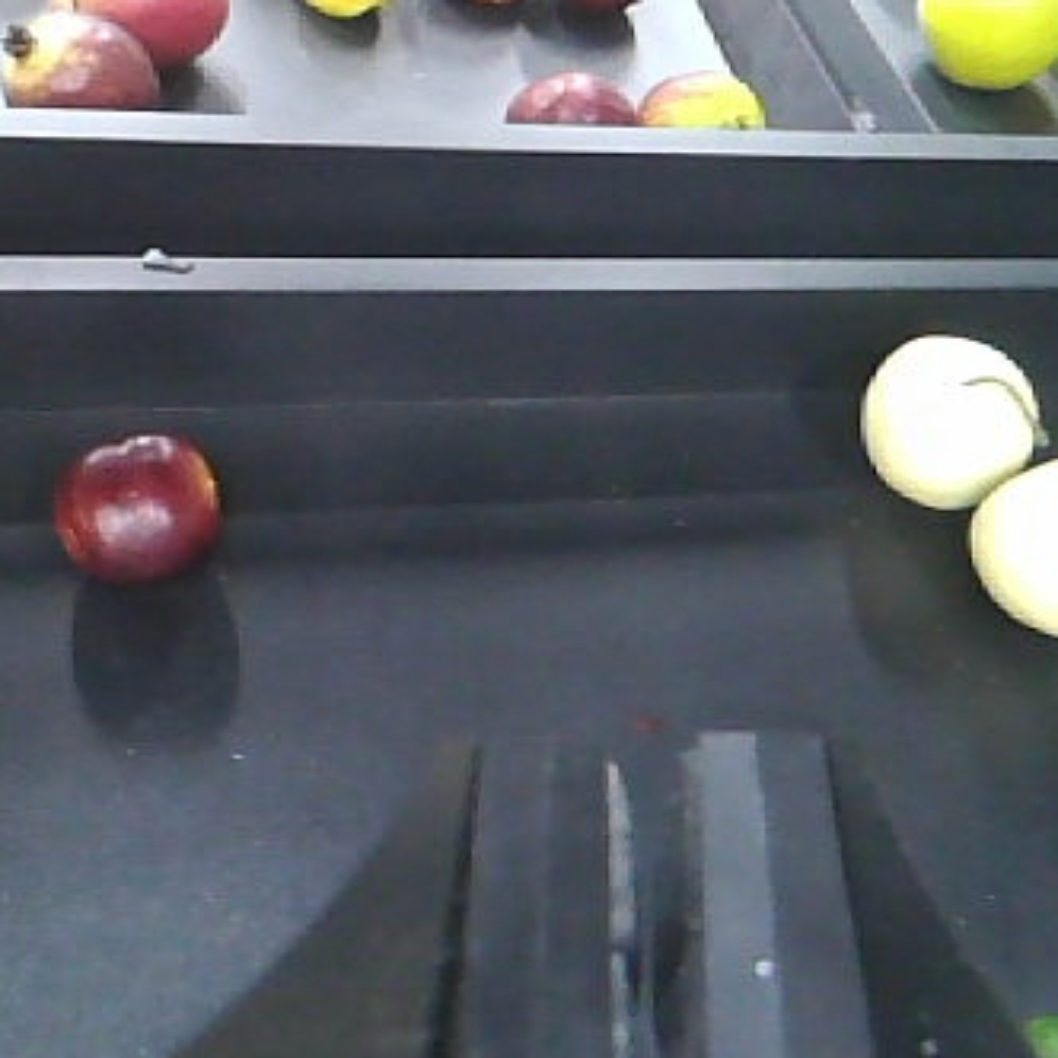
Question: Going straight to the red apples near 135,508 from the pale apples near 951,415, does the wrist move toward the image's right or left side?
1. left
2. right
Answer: 1.

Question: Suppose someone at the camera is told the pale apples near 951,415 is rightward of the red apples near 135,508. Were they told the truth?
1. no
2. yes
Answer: 2.

